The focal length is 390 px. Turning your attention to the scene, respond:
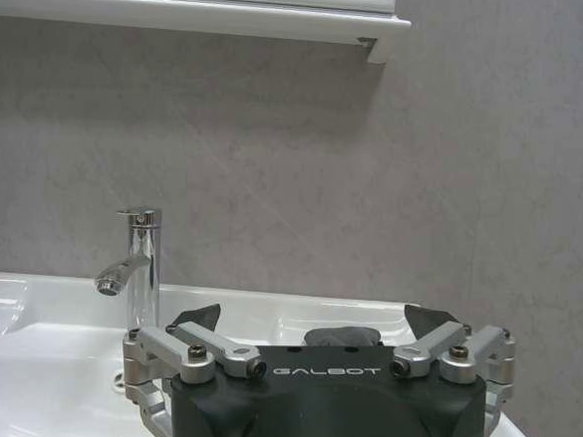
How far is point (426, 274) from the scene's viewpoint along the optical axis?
23.73 inches

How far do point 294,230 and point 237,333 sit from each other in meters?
0.176

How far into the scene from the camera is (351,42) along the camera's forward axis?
0.564 metres

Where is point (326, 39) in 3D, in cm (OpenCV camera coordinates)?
(4.9, -25.2, 54.8)

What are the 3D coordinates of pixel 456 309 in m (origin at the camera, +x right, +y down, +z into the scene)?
(0.260, 0.143, 0.606)

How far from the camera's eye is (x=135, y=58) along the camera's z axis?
0.582m

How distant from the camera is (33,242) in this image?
600 mm

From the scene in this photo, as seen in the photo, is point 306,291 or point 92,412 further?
point 306,291

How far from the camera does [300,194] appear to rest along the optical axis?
1.953ft

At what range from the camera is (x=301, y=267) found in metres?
0.603

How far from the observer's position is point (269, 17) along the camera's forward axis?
1.554 ft

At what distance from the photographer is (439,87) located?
22.98 inches

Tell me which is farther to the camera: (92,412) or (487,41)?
(487,41)

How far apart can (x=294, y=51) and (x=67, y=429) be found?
58.7cm

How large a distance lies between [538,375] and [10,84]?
0.933 m

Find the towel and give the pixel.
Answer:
[344, 334]

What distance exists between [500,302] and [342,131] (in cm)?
36.4
